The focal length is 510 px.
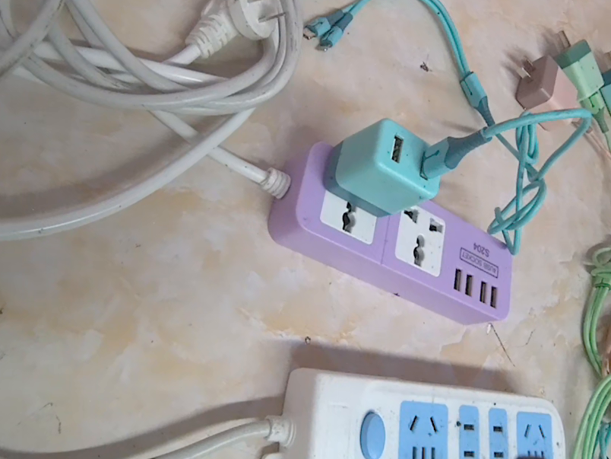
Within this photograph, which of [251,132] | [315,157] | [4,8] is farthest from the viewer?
[251,132]

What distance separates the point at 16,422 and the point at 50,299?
0.145 feet

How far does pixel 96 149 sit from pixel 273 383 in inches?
5.33

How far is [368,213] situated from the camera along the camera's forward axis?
273mm

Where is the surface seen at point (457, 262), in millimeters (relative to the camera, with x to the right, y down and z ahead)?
(92, 18, 300)

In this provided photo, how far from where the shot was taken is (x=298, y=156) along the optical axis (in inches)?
10.96

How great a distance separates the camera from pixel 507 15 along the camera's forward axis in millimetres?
433

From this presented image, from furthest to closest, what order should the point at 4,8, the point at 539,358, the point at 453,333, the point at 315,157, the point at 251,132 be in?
the point at 539,358 > the point at 453,333 > the point at 251,132 > the point at 315,157 > the point at 4,8

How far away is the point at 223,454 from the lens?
245mm

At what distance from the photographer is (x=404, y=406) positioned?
0.265m

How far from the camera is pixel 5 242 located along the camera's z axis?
218mm

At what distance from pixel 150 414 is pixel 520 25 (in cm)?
41.8

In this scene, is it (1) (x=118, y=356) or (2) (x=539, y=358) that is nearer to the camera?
(1) (x=118, y=356)

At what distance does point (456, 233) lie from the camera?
0.998 feet

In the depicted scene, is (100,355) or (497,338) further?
(497,338)

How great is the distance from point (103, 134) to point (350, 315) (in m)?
0.156

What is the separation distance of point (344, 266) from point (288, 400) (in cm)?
7.2

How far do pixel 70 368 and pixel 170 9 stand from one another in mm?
172

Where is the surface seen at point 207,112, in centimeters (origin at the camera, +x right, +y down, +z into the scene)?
(-4.6, -5.4, 24.9)

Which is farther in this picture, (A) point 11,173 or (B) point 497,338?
(B) point 497,338

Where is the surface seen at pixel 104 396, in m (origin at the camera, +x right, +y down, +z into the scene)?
(-0.083, 0.065, 0.226)

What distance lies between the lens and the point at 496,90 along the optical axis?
404 mm

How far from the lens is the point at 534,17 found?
17.88 inches
